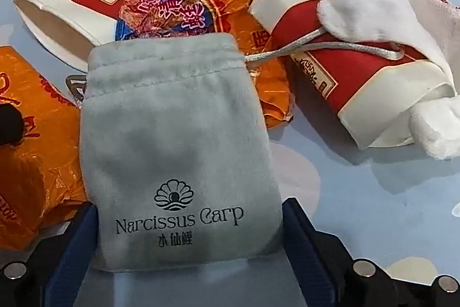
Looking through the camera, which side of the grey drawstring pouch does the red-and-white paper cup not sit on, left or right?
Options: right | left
right

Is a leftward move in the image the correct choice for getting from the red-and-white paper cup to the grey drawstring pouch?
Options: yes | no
no

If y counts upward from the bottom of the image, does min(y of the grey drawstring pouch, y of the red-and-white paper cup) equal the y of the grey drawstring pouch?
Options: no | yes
yes

